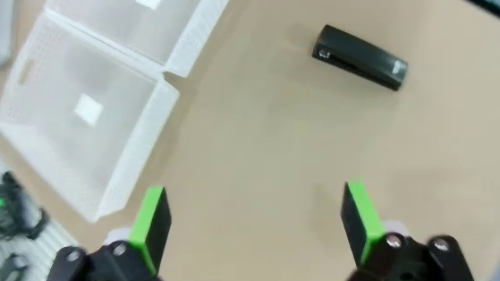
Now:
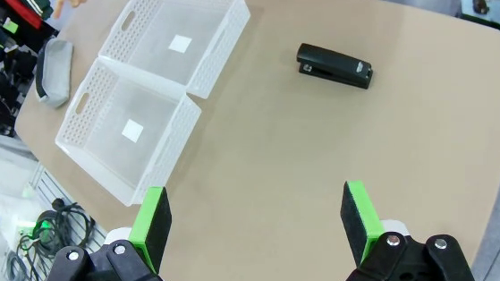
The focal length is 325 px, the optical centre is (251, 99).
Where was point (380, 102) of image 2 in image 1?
[410, 110]
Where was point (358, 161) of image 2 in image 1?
[379, 180]
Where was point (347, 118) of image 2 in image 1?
[370, 125]
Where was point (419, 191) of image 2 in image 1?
[440, 219]
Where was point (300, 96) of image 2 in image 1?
[311, 88]
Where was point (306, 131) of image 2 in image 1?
[318, 136]
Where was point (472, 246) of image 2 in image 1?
[482, 277]
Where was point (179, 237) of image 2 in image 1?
hidden
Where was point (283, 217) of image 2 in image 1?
[285, 239]
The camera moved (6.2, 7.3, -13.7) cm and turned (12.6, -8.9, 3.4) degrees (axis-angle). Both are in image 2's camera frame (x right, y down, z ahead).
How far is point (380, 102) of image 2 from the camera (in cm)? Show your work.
Match in image 1: (410, 110)
Lens distortion: too large to triangulate
Depth by eye ≈ 46.4 cm
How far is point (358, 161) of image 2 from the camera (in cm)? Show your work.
Match in image 1: (379, 180)
Lens distortion: too large to triangulate
Depth by eye ≈ 44.4 cm
